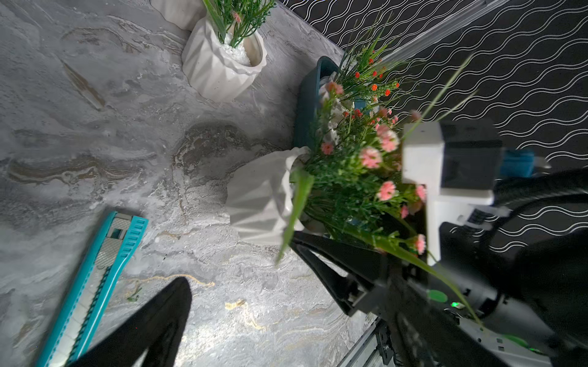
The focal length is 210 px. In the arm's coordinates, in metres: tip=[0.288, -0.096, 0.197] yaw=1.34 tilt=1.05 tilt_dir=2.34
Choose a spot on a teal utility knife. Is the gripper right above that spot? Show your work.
Teal utility knife: at (119, 236)
Spot straight below the gripper: (171, 269)
Gap right in the picture ~ -0.053 m
Gap up in the picture ~ 0.031 m
Picture right, in the arm's axes = (cos(yaw), sin(yaw)) = (cos(1.34), sin(1.34)) = (0.229, 0.973)
Picture up, in the arm's axes = (-sin(yaw), cos(yaw)) = (-0.973, 0.229)
Move = gap right * picture right + gap up * picture up = -0.053 * (0.229, 0.973) + 0.031 * (-0.973, 0.229) = (-0.042, -0.044) m
Target = tip + move = (0.288, -0.096) + (-0.042, -0.044) = (0.246, -0.140) m
Distance to move = sqrt((-0.042)**2 + (-0.044)**2) = 0.061 m
Lined up (within 0.02 m)? 0.061 >= 0.02, so no
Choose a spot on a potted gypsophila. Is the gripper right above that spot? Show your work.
Potted gypsophila: at (223, 55)
Spot straight below the gripper: (171, 269)
Gap right in the picture ~ -0.006 m, ignoring height (the point only appears right of the landing spot because of the viewpoint)
Gap up in the picture ~ 0.221 m
Picture right, in the arm's axes = (cos(yaw), sin(yaw)) = (cos(1.34), sin(1.34)) = (0.229, 0.973)
Picture up, in the arm's axes = (-sin(yaw), cos(yaw)) = (-0.973, 0.229)
Move = gap right * picture right + gap up * picture up = -0.006 * (0.229, 0.973) + 0.221 * (-0.973, 0.229) = (-0.216, 0.045) m
Target = tip + move = (0.288, -0.096) + (-0.216, 0.045) = (0.072, -0.051) m
Distance to move = sqrt((-0.216)**2 + 0.045**2) = 0.221 m
Lined up (within 0.02 m)? 0.221 >= 0.02, so no
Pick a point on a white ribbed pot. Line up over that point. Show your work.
White ribbed pot: at (182, 13)
Spot straight below the gripper: (171, 269)
Gap right in the picture ~ -0.048 m, ignoring height (the point only appears right of the landing spot because of the viewpoint)
Gap up in the picture ~ 0.305 m
Picture right, in the arm's axes = (cos(yaw), sin(yaw)) = (cos(1.34), sin(1.34)) = (0.229, 0.973)
Picture up, in the arm's axes = (-sin(yaw), cos(yaw)) = (-0.973, 0.229)
Move = gap right * picture right + gap up * picture up = -0.048 * (0.229, 0.973) + 0.305 * (-0.973, 0.229) = (-0.308, 0.023) m
Target = tip + move = (0.288, -0.096) + (-0.308, 0.023) = (-0.020, -0.073) m
Distance to move = sqrt((-0.308)**2 + 0.023**2) = 0.309 m
Lined up before moving (within 0.02 m)? 0.309 >= 0.02, so no
